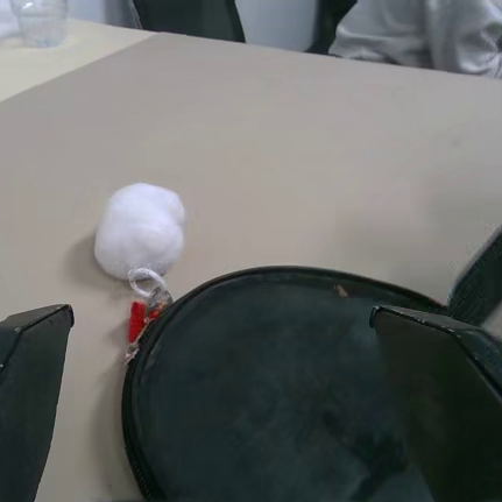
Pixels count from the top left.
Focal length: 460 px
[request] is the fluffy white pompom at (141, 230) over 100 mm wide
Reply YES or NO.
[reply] NO
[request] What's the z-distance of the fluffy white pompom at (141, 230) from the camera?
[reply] 26.2 cm.
